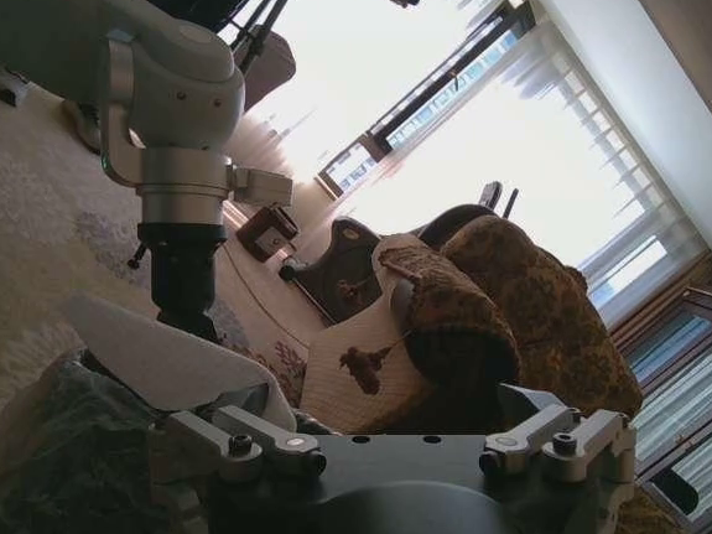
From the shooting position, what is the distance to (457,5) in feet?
10.841

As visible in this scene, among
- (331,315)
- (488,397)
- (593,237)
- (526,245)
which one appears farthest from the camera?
(593,237)

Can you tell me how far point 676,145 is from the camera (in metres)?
3.007

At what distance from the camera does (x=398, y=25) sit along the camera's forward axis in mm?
3313

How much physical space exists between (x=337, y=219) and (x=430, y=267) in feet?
5.326

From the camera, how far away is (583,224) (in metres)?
3.572

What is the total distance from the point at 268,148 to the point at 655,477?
3.136m

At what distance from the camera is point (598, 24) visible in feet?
9.352

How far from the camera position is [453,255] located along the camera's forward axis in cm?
159.7

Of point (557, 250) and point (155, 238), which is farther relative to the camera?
point (557, 250)

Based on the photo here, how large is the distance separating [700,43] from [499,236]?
183.0 cm

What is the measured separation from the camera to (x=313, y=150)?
135.34 inches

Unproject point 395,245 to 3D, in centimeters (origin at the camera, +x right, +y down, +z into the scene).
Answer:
(12.5, -6.6, 154.5)

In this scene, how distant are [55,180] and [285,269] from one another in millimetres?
1419

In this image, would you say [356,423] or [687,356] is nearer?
[356,423]

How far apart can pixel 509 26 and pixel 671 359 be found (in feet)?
8.133

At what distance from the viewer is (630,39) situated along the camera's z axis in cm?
269.1

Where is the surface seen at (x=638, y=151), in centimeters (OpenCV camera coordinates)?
(202.5, -82.7, 346.2)

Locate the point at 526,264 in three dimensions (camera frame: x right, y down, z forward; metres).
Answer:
(0.579, -0.008, 1.638)

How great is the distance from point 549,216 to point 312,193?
68.38 inches

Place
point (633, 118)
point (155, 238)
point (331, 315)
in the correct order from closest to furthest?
point (155, 238) → point (331, 315) → point (633, 118)

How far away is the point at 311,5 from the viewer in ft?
10.787
